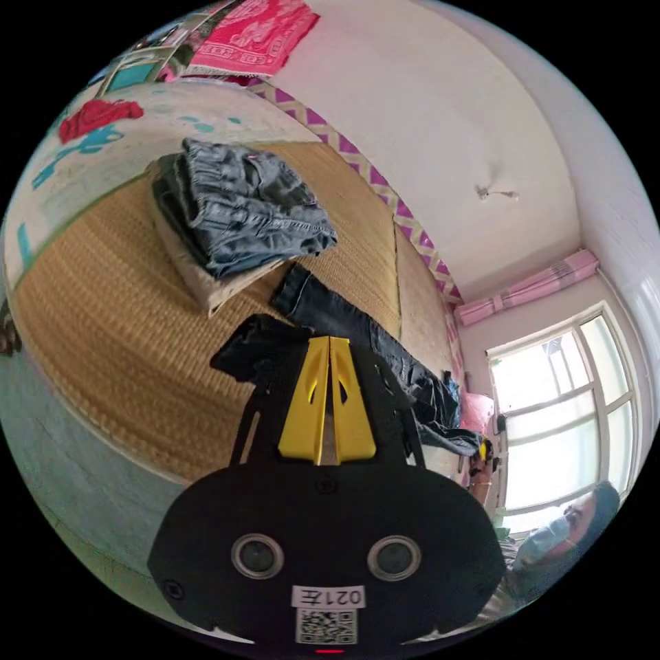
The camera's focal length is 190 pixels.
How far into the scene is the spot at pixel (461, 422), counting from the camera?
Maybe 107.7 centimeters.

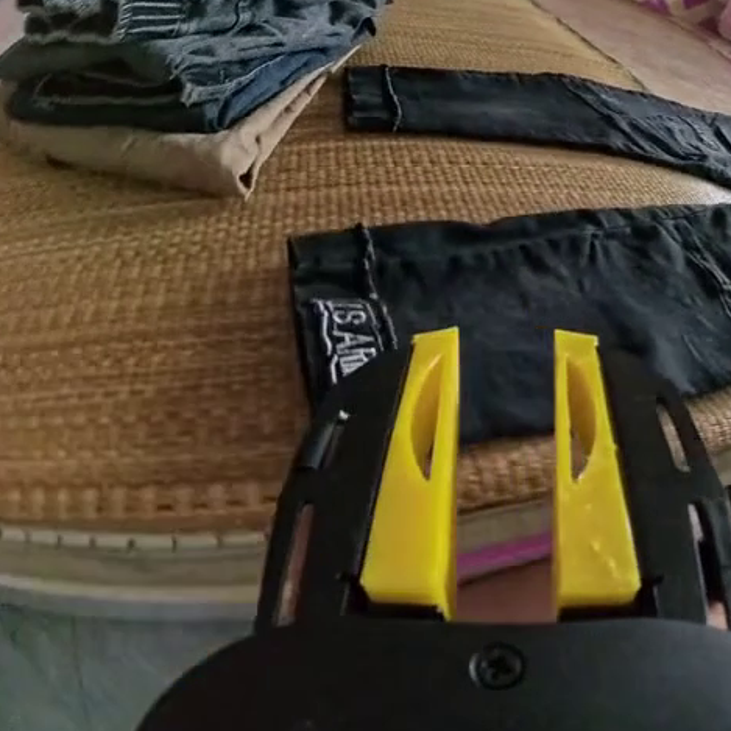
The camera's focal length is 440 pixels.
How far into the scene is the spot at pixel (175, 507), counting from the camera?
Maybe 19.0 centimeters.

